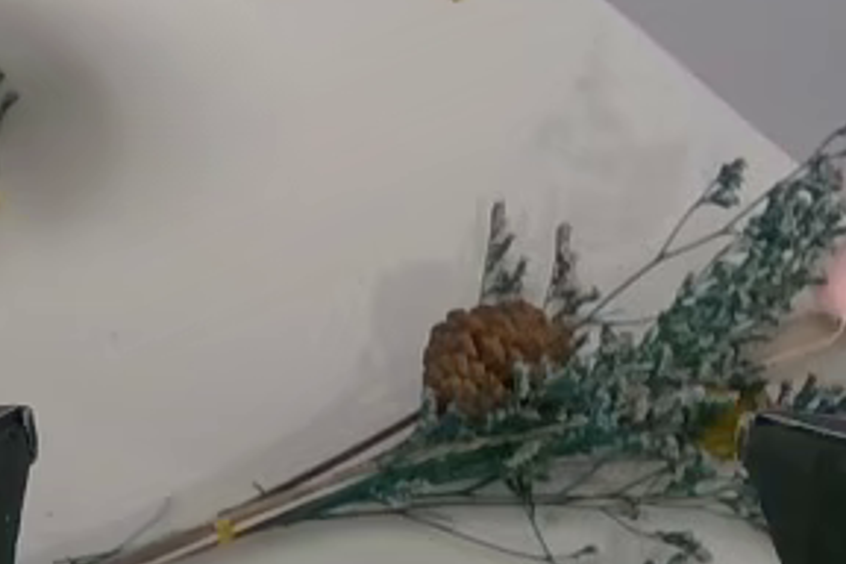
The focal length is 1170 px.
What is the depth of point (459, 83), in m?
0.369
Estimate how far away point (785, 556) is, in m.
0.101
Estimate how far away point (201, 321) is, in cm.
29.8
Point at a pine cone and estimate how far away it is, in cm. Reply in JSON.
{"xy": [483, 345], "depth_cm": 28.1}
